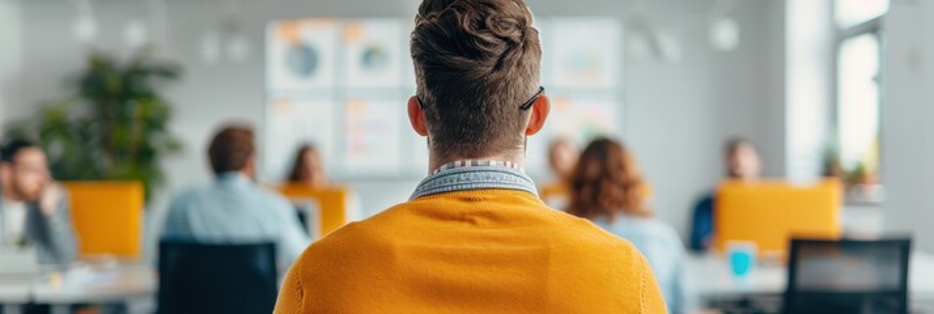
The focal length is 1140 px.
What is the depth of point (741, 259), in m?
4.480
